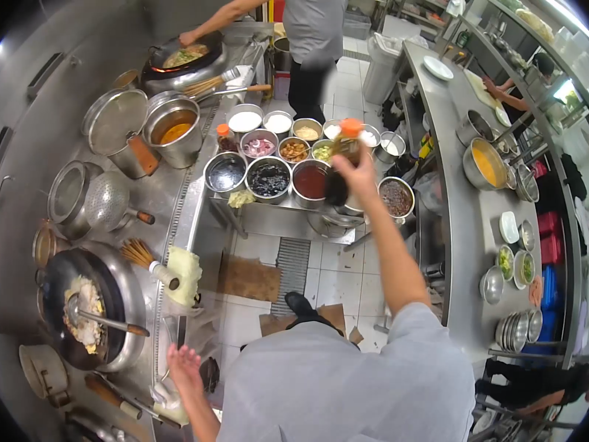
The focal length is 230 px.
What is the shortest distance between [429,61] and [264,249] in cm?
179.3

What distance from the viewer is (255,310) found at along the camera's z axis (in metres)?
1.429

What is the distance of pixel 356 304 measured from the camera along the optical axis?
1.497 metres

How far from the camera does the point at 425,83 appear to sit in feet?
3.412

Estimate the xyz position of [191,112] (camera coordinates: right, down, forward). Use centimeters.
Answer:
(-44.0, -45.8, 80.7)

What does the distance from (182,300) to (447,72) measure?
6.451 ft

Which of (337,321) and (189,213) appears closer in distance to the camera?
(189,213)

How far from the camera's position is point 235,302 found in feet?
4.720

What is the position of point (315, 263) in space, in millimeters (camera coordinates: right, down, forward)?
(148, 301, 1572)

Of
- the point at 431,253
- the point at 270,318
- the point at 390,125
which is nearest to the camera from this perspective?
the point at 431,253

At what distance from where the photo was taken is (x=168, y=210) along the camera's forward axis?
2.649 ft

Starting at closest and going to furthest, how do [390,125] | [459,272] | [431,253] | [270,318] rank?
1. [459,272]
2. [431,253]
3. [270,318]
4. [390,125]

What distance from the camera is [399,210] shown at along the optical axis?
761mm

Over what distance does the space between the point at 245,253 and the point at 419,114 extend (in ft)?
5.214

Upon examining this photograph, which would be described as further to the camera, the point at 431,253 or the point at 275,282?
the point at 275,282

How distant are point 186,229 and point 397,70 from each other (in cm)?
204.8

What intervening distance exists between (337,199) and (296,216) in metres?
0.912

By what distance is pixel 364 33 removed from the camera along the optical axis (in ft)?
8.728

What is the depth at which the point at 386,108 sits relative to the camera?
174.5cm

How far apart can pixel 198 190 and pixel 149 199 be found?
256mm

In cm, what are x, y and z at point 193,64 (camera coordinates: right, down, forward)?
(-57.5, -88.8, 95.9)

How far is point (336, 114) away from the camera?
6.763 feet

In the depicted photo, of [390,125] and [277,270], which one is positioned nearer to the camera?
[277,270]
